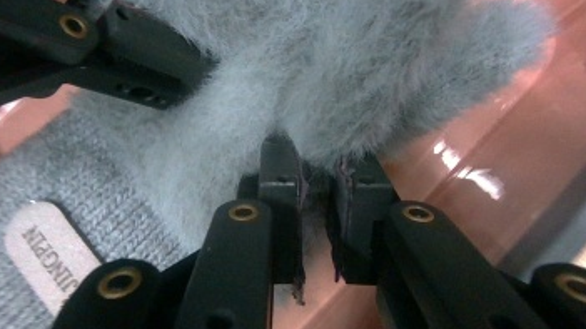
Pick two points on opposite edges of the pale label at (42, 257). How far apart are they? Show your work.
Real size ~ 1.5 cm
Opposite edges: (22, 274), (76, 232)
Apparent size = sqrt((76 - 22)**2 + (274 - 232)**2) = 68 px
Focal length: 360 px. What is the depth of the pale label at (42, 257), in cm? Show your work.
Distance = focal length * real size / apparent size = 360 * 1.5 / 68 = 7.9 cm
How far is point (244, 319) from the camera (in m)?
0.045
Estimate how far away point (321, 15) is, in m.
0.087
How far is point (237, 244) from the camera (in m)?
0.060
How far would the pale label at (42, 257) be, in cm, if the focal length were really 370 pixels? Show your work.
Distance = focal length * real size / apparent size = 370 * 1.5 / 68 = 8.2 cm
